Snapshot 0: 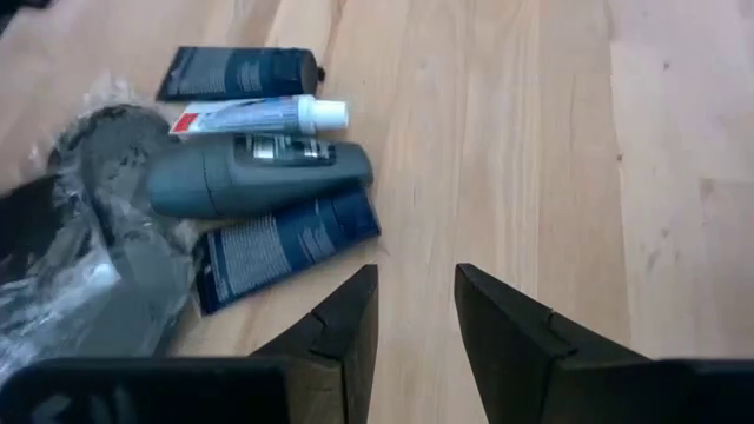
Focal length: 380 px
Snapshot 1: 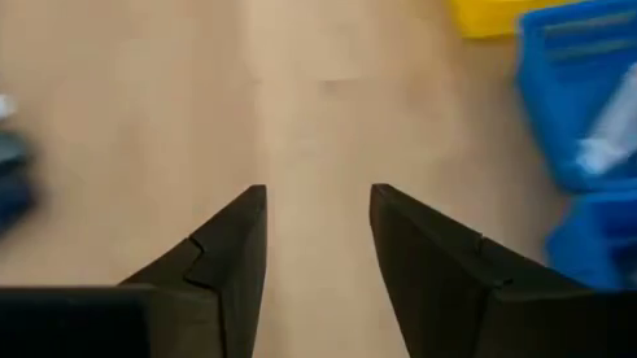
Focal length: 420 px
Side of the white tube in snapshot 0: left.
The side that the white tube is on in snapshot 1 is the right.
